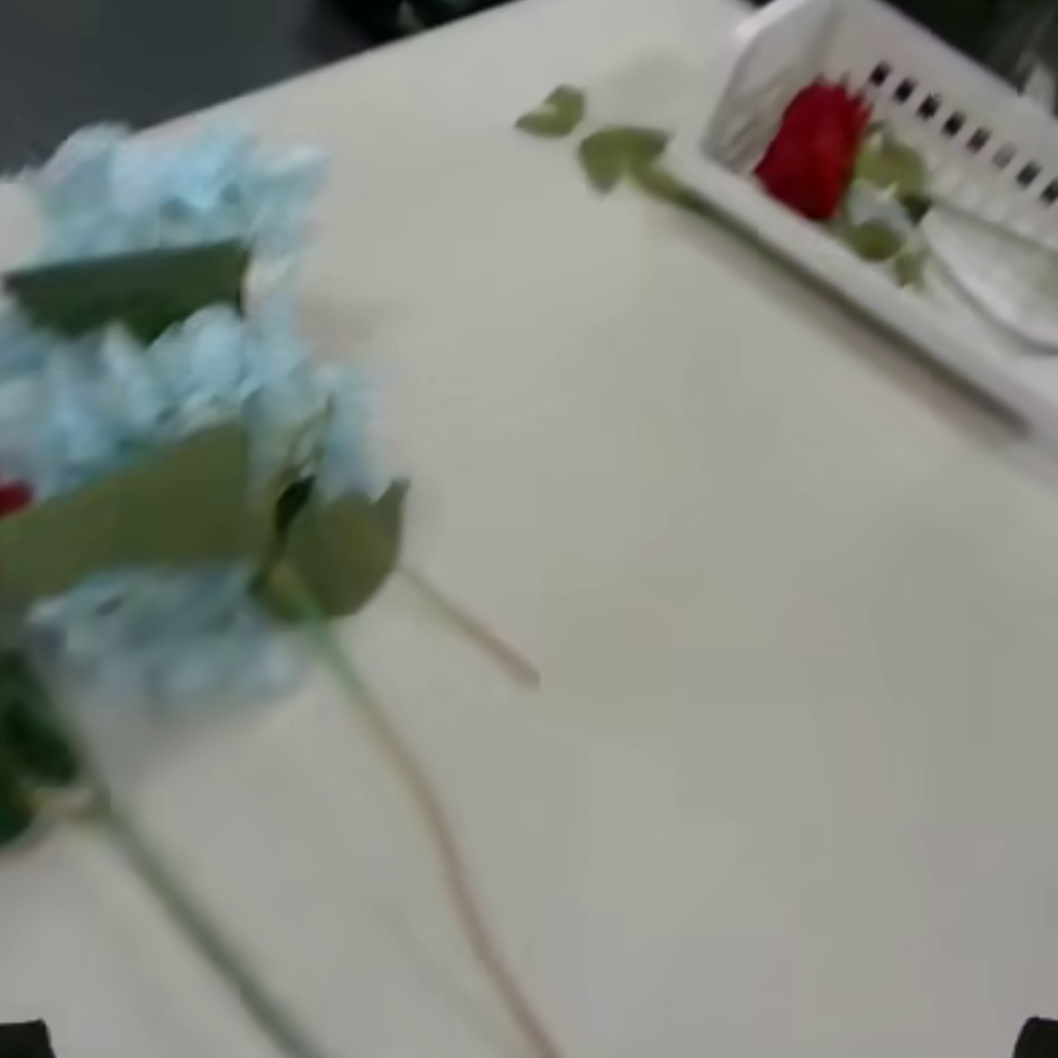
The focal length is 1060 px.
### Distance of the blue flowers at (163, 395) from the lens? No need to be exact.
15 in

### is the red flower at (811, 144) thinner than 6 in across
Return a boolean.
true

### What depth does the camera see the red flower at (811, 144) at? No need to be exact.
30 in

